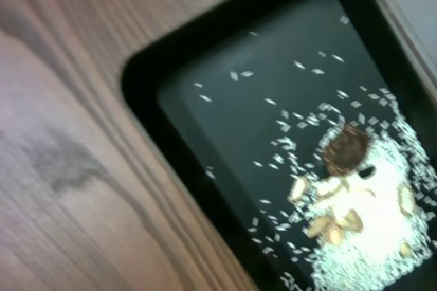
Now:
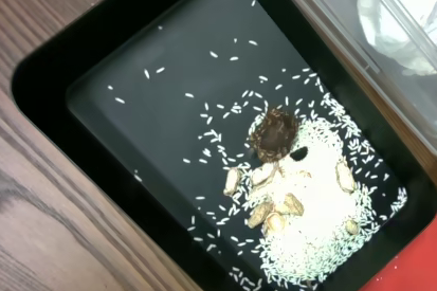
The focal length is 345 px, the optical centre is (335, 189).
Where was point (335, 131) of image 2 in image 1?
[404, 155]
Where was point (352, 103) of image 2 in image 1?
[424, 129]
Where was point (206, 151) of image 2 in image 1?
[278, 157]
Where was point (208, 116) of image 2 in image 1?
[285, 124]
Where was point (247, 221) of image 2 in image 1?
[306, 230]
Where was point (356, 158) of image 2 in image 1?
[419, 183]
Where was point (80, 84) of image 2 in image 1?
[172, 78]
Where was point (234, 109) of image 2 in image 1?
[310, 120]
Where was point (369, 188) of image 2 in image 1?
[428, 215]
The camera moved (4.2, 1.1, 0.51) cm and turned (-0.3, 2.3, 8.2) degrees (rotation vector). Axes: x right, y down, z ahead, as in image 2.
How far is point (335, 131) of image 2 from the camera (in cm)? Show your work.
Same point in image 1: (404, 155)
Lens distortion: small
With the camera's turn undone = (404, 155) rotated by (0.3, -2.3, -8.2) degrees = (384, 145)
Parallax in x = 384 - 335 = 49 px
Pixels from centre = 384 - 335 = 49 px
Depth = (focal length · move right - pixels from centre · move ahead) / parallax = (345 · 4.2 - 49 · 0.51) / 49 = (1449 - 24.99) / 49 = 1424.01 / 49 = 29.1 cm
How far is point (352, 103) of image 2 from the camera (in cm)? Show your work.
Same point in image 1: (424, 129)
Lens distortion: small
With the camera's turn undone = (424, 129) rotated by (0.3, -2.3, -8.2) degrees = (400, 117)
Parallax in x = 400 - 352 = 48 px
Pixels from centre = 400 - 335 = 65 px
Depth = (focal length · move right - pixels from centre · move ahead) / parallax = (345 · 4.2 - 65 · 0.51) / 48 = (1449 - 33.15) / 48 = 1415.85 / 48 = 29.5 cm
